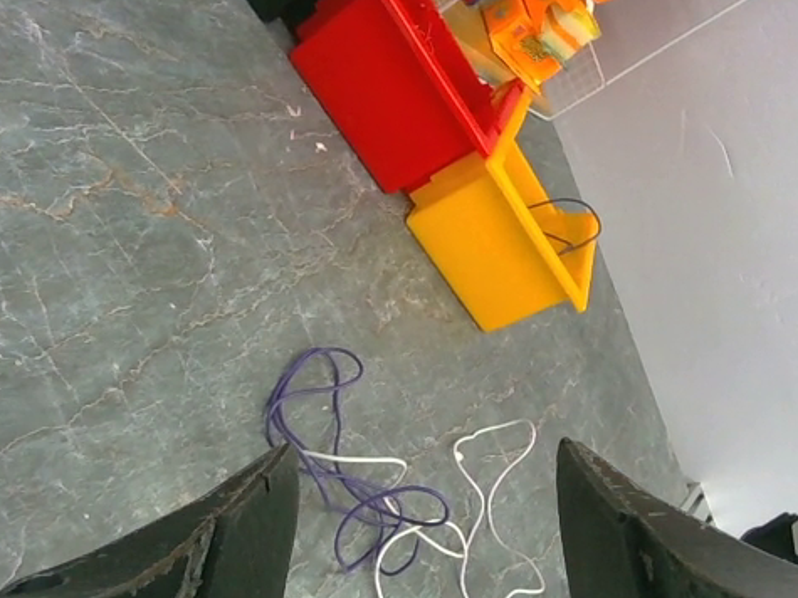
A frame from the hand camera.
Would the yellow bin at x=471, y=219 require a move to the left to line up with the stationary gripper?
[1] Yes
[2] No
1
Quick check: is the gripper on the right side of the red bin at x=378, y=56?
[1] No
[2] Yes
2
